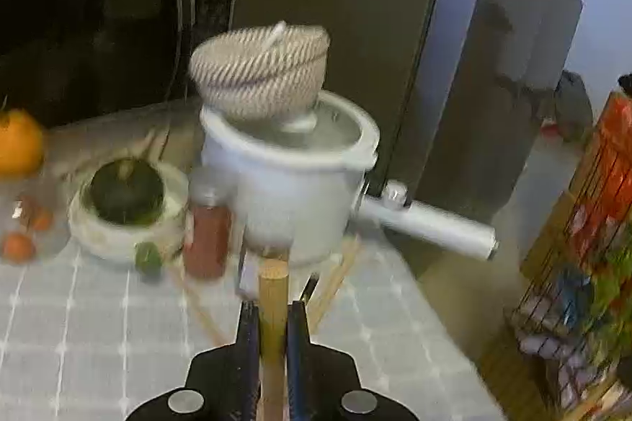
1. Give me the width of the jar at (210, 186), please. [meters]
0.055 m
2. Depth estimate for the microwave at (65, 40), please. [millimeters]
519 mm
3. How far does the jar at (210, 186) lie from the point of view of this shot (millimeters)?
499 mm
